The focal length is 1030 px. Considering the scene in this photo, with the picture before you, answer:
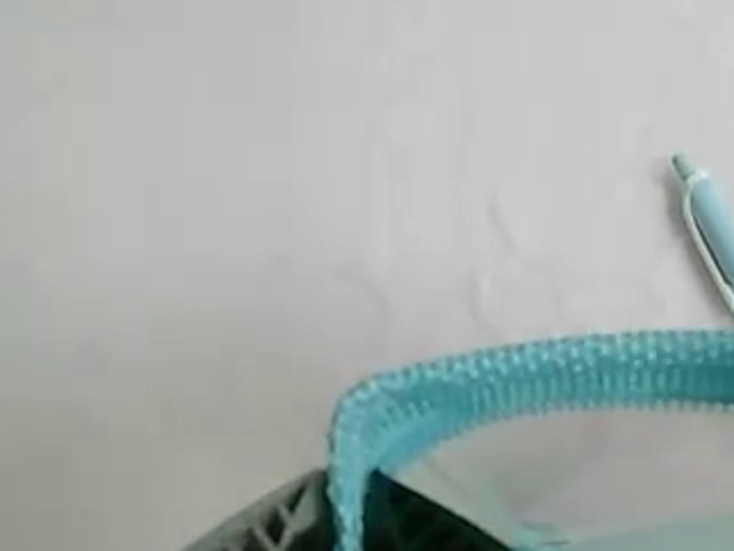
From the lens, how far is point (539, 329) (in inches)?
11.20

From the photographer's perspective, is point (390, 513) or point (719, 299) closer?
point (390, 513)

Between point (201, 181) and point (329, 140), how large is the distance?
0.132 ft

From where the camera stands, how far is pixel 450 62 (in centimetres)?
30.3

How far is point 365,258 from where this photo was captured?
0.297 meters

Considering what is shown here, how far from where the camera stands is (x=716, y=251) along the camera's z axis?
279mm

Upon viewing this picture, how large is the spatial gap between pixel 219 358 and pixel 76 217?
2.50 inches

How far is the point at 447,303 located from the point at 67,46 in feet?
0.475

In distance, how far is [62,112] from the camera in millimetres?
322

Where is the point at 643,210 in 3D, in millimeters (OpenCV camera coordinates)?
(76, -18, 286)

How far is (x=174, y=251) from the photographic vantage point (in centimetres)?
30.7

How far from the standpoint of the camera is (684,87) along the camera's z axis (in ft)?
0.948

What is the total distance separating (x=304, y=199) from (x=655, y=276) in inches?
4.01

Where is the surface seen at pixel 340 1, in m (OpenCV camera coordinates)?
(-0.008, -0.083, 0.313)

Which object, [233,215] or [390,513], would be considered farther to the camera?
[233,215]

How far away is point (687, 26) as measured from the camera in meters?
0.292

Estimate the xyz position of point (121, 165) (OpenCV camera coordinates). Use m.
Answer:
(-0.074, -0.033, 0.315)

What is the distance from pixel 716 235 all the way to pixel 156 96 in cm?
16.9

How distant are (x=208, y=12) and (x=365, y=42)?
5.0cm

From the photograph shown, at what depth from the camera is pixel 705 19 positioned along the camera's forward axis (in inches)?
11.48
